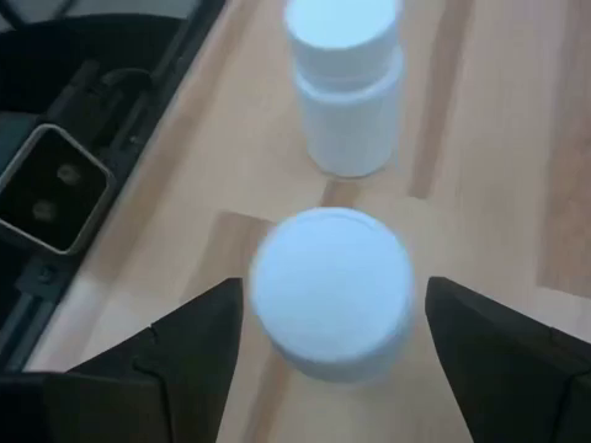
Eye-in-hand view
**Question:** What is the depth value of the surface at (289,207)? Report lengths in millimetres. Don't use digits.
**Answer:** one hundred seventy-seven millimetres

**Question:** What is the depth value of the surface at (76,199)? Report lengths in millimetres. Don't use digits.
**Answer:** one hundred sixty-nine millimetres

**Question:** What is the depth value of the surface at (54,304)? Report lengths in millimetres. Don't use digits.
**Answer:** one hundred seventy-four millimetres

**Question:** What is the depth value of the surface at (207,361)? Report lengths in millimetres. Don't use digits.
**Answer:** seventy-six millimetres

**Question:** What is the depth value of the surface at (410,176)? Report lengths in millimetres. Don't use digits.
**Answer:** one hundred seventy-three millimetres

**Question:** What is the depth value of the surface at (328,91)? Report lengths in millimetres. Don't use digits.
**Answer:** one hundred thirty-three millimetres

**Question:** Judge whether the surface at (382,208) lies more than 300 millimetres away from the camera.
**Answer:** nope

